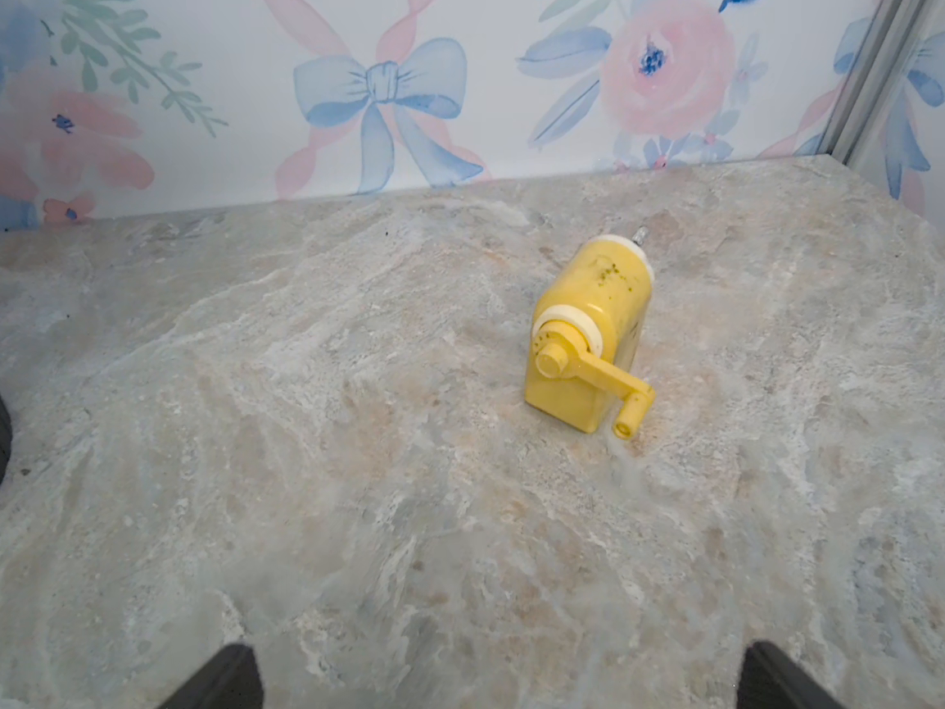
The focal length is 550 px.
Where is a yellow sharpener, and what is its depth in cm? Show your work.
Position in the image: (591, 309)
Edges: (590, 241), (590, 433)
Span in the image = 433 - 241 = 192 px
Actual span ≈ 9.8 cm
Depth = focal length × actual span / span in the image = 550 × 9.8 / 192 = 28.1 cm
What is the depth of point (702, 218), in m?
0.49
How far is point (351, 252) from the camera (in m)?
0.42
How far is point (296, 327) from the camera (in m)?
0.36
